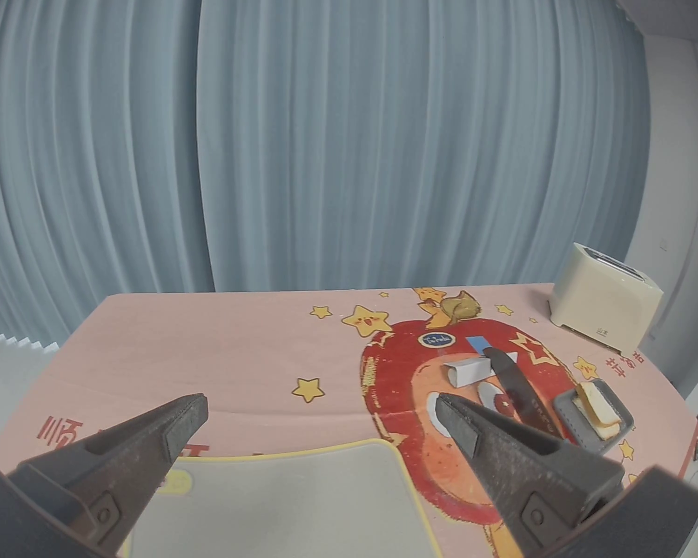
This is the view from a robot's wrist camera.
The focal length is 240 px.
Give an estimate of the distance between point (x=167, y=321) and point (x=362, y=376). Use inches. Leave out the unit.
12.8
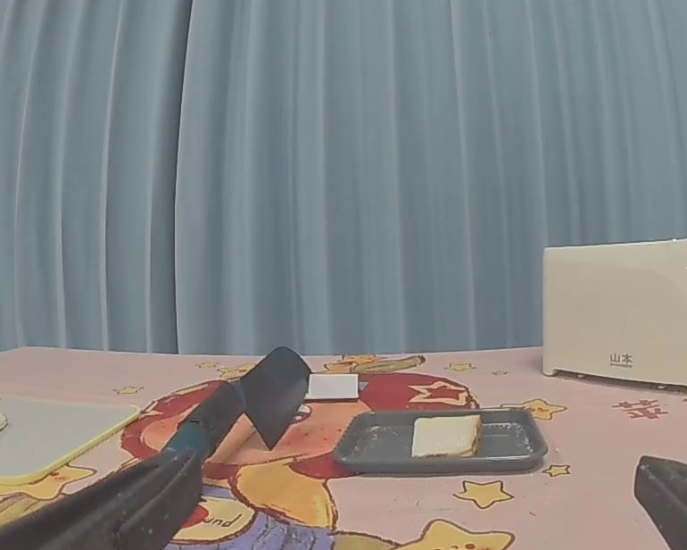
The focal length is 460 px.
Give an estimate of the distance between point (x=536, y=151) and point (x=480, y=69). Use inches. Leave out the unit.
11.0
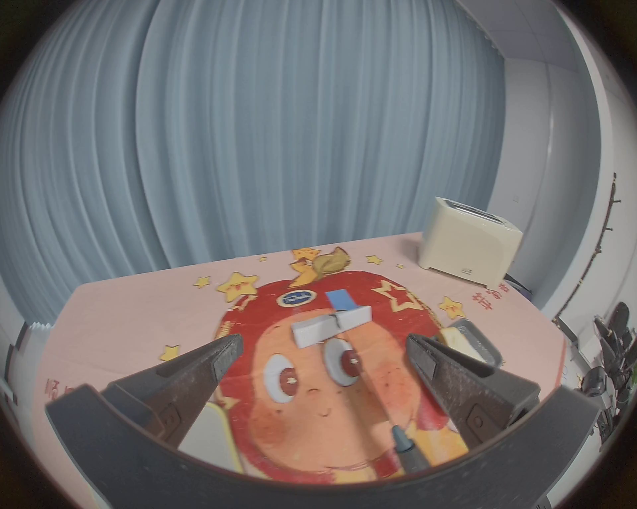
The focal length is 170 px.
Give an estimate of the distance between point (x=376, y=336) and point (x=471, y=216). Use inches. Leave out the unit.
12.3
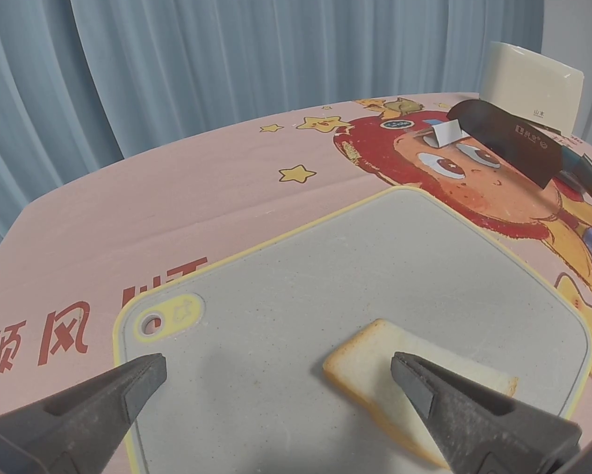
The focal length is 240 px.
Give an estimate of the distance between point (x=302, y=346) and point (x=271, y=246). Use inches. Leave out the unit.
2.9
